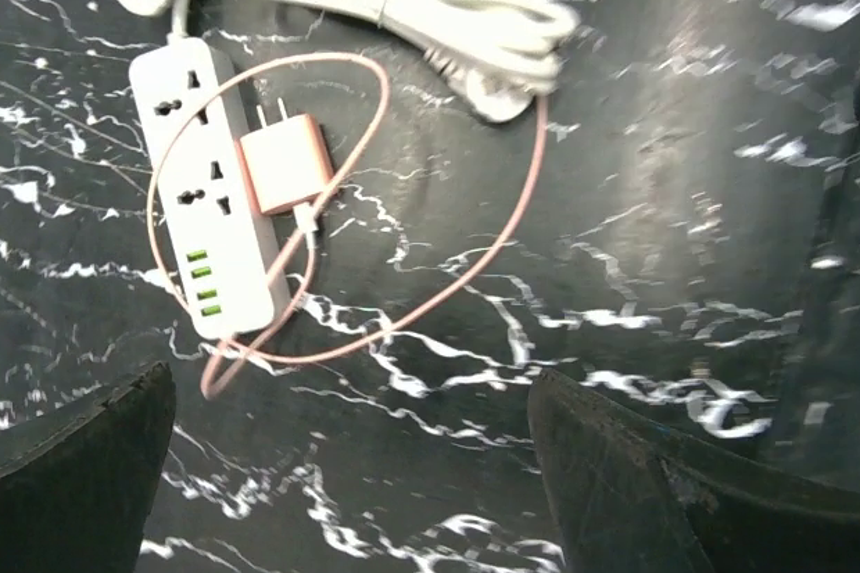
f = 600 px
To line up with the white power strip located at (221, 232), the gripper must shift left.
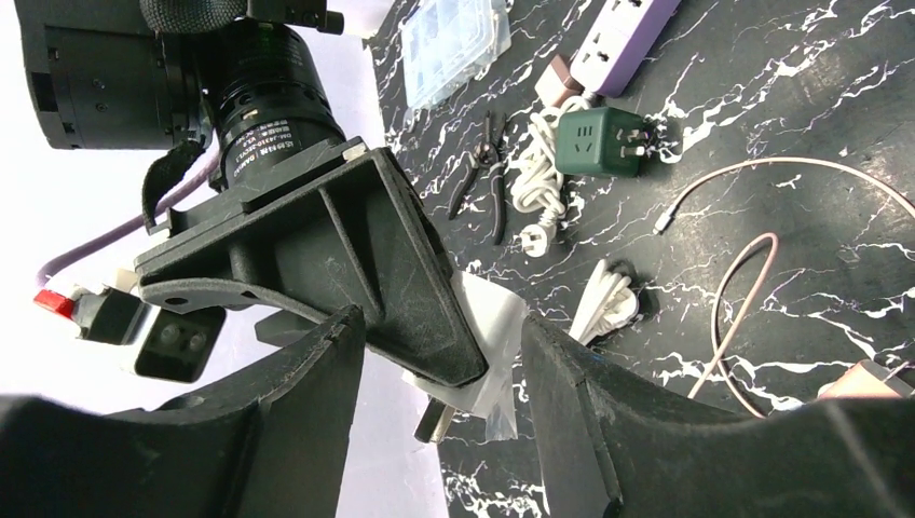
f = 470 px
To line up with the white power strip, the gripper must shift right.
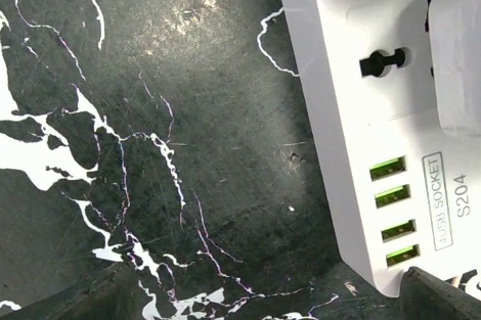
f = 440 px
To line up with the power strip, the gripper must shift right.
